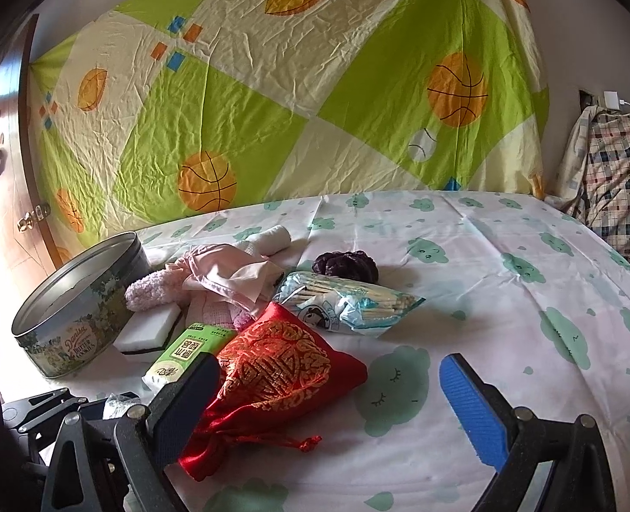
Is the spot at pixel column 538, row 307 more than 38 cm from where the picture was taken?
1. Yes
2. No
2
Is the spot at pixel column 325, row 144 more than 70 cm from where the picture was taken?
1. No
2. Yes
1
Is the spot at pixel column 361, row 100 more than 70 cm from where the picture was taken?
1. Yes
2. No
2
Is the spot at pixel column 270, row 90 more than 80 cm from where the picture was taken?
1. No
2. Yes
1
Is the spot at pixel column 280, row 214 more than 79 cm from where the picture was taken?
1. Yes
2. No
2
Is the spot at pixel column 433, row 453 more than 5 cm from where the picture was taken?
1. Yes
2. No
1
